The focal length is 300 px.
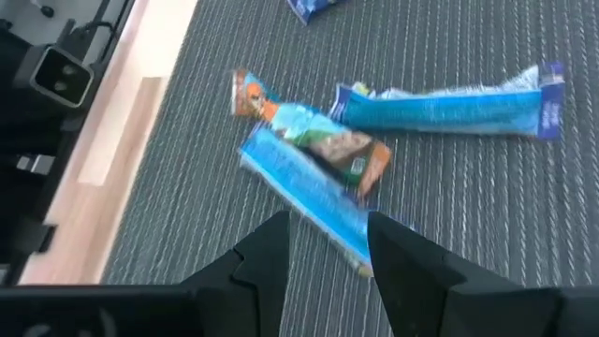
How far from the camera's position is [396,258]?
81 millimetres

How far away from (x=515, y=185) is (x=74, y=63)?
37.7cm

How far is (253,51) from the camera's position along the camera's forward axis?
26.8 cm

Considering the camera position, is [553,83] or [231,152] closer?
[553,83]

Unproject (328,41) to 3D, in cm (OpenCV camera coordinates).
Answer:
(2.4, -10.5, 24.9)

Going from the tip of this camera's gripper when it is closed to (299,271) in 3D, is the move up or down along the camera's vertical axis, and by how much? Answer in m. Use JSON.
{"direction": "down", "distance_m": 0.047}

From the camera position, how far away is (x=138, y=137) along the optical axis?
27.3 cm

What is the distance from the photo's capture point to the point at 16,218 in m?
0.272

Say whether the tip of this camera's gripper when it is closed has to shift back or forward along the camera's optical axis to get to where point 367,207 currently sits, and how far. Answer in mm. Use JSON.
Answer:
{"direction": "forward", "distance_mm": 87}

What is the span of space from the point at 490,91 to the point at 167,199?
0.775ft

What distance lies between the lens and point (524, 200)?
0.173m

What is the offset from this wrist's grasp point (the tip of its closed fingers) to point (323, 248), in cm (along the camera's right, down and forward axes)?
(0.4, 3.2, 8.6)

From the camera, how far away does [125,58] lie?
0.314 metres

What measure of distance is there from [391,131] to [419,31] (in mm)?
85

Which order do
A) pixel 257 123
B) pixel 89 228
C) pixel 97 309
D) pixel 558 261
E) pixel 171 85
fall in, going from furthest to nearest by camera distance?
pixel 171 85 → pixel 89 228 → pixel 257 123 → pixel 558 261 → pixel 97 309

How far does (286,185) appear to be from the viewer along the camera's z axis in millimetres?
192

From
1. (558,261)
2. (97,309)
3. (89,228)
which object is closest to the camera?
(97,309)

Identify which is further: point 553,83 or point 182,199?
point 182,199

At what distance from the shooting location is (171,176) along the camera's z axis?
247 millimetres

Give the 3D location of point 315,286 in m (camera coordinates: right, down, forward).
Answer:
(0.010, 0.073, 0.189)

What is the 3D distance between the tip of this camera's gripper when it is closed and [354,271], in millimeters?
91

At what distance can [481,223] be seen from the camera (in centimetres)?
17.6

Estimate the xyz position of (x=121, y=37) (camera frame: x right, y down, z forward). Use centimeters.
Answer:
(-19.5, -14.4, 32.8)

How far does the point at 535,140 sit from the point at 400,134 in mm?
79

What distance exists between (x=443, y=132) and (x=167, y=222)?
210 millimetres

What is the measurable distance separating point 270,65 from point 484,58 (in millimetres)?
160

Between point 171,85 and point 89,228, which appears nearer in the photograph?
point 89,228
